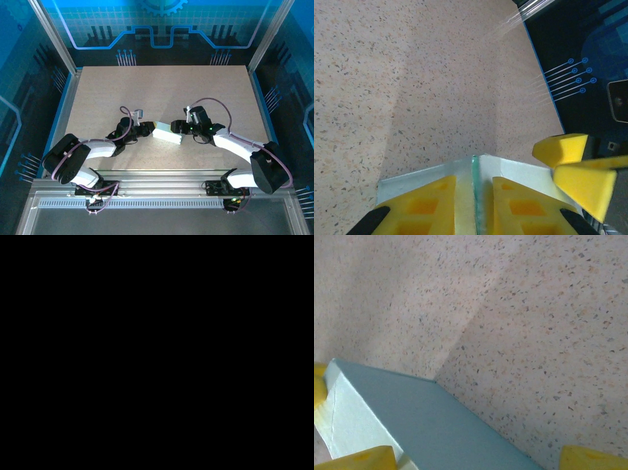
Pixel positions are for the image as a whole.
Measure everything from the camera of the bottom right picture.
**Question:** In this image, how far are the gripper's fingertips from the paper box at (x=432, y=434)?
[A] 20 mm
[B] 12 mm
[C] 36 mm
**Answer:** C

